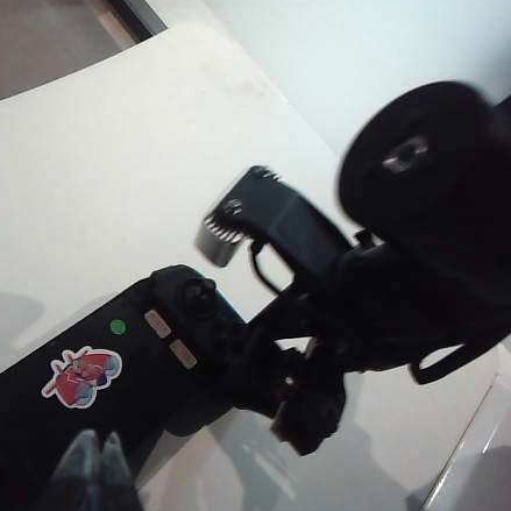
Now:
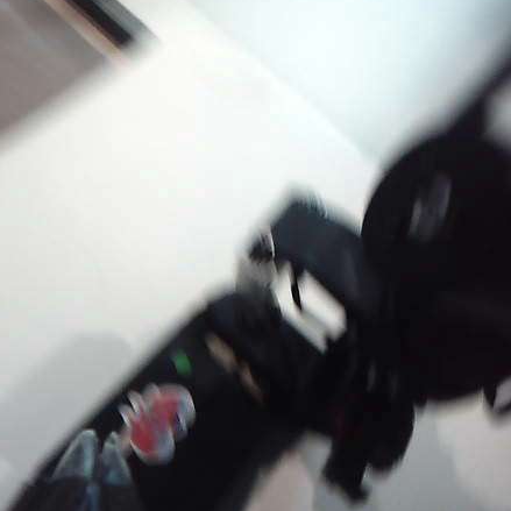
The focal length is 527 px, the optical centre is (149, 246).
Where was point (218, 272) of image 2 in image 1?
[179, 250]
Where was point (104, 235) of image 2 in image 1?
[76, 200]
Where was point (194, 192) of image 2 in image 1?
[169, 174]
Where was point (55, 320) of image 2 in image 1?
[18, 270]
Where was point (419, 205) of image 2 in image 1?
moved
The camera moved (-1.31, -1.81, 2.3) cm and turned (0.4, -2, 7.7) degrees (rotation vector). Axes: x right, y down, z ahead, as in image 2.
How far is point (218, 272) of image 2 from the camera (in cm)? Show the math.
Match in image 1: (179, 250)
Lens distortion: small
Corrected for the turn = (179, 250) rotated by (-0.4, 2, -7.7) degrees = (198, 248)
Disparity in y = 248 − 272 = -24 px
Pixels from centre = 248 − 246 = 2 px
Depth = (focal length × move down − pixels from centre × move ahead) / disparity = (527 × (-1.81) − 2 × 2.3) / (-24) = (-953.87 − 4.6) / (-24) = -958.47 / (-24) = 39.9 cm
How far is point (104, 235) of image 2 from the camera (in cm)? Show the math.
Match in image 1: (76, 200)
Lens distortion: small
Corrected for the turn = (76, 200) rotated by (-0.4, 2, -7.7) degrees = (89, 213)
Disparity in y = 213 − 235 = -22 px
Pixels from centre = 213 − 246 = -33 px
Depth = (focal length × move down − pixels from centre × move ahead) / disparity = (527 × (-1.81) − (-33) × 2.3) / (-22) = (-953.87 − (-75.9)) / (-22) = -877.97 / (-22) = 39.9 cm
